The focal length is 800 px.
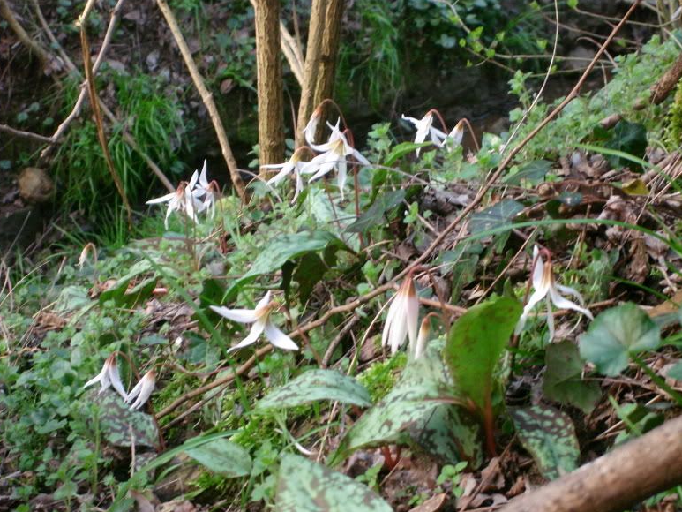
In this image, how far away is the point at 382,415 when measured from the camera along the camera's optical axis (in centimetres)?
155

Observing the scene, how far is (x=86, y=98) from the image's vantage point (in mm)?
6098

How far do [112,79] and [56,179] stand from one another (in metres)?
0.86

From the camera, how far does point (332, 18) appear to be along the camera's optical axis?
11.2ft

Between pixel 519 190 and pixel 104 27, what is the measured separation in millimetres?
4892

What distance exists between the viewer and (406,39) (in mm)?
6403

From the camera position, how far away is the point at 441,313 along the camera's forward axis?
6.37 ft

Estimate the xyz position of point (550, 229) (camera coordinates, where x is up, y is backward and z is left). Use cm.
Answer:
(7, -213, -55)

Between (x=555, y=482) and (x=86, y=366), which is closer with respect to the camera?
(x=555, y=482)

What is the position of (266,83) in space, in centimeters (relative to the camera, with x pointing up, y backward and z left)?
(76, -355, 33)

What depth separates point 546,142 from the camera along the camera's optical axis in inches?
106

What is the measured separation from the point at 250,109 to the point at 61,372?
4.22 metres

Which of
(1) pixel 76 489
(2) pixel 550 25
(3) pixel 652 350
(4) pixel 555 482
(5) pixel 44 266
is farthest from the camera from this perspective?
(2) pixel 550 25

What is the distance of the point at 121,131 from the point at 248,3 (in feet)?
5.22

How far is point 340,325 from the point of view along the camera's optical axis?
7.54 ft

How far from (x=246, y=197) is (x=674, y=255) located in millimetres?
2214

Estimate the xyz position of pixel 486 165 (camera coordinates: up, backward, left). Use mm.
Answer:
(250, -2223, -402)

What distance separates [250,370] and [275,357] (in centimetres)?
23

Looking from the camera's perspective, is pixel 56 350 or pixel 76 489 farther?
pixel 56 350

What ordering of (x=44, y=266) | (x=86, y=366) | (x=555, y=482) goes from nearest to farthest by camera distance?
1. (x=555, y=482)
2. (x=86, y=366)
3. (x=44, y=266)

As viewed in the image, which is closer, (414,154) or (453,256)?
(453,256)

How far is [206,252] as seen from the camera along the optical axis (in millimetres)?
2896

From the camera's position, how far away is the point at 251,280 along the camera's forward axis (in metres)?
2.19
